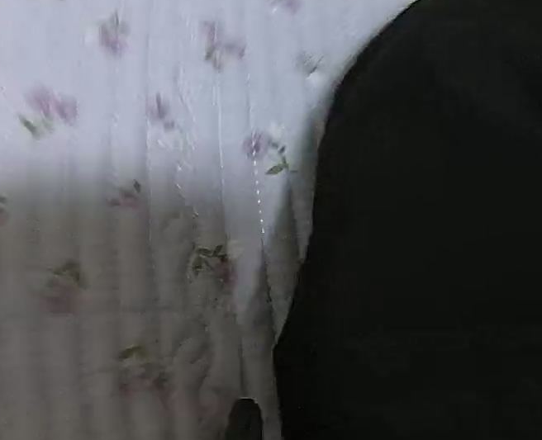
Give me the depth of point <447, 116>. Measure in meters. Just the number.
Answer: 0.132
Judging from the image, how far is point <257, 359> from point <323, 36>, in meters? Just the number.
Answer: 0.107
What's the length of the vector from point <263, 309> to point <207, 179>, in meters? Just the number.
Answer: 0.037
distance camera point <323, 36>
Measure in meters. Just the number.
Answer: 0.163
